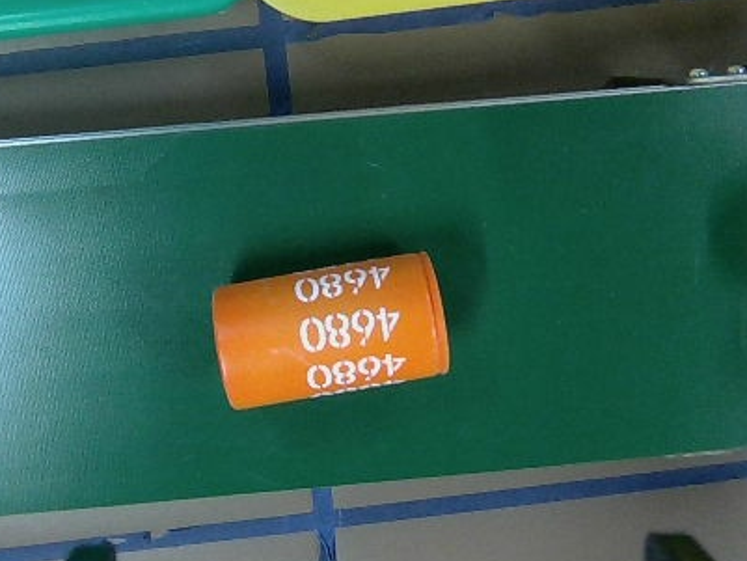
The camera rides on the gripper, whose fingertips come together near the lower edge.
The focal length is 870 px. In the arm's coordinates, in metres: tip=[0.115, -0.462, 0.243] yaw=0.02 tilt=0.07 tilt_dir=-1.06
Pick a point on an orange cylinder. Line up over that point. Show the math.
Orange cylinder: at (358, 325)
Where the gripper would land: (332, 339)
Offset right in the image: about 0.010 m
Offset up in the image: about 0.005 m
Image right, in the arm's axes = (cos(yaw), sin(yaw)) = (cos(0.02), sin(0.02)) = (1.000, 0.020)
Image up, in the arm's axes = (-sin(yaw), cos(yaw)) = (-0.020, 1.000)
Move = offset right * image right + offset up * image up = 0.010 * (1.000, 0.020) + 0.005 * (-0.020, 1.000) = (0.010, 0.005) m
New position = tip + move = (0.115, -0.462) + (0.010, 0.005) = (0.125, -0.457) m
Length of the move = sqrt(0.010^2 + 0.005^2) = 0.011 m
Lined up before the move (within 0.02 m)? 0.011 < 0.02, so yes
